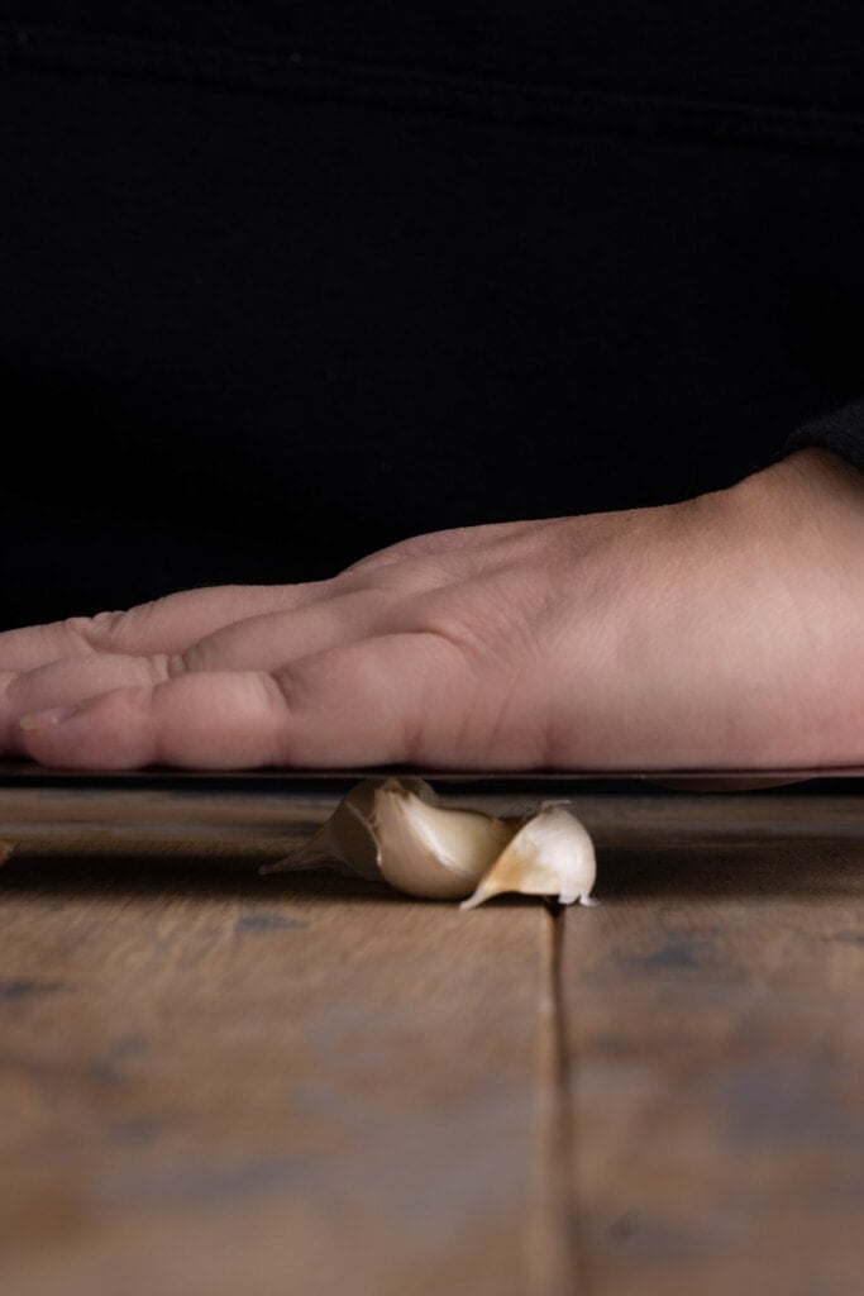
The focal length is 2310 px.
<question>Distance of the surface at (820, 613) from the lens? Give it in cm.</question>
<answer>35.4 cm</answer>
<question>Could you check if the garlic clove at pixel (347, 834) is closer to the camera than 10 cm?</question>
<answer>No</answer>
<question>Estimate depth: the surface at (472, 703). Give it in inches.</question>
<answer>13.3 in</answer>
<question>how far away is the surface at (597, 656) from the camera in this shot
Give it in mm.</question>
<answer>347 mm</answer>
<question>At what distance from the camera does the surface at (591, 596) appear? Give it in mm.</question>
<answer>361 mm</answer>
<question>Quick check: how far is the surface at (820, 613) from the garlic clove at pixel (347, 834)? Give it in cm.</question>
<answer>8.2 cm</answer>
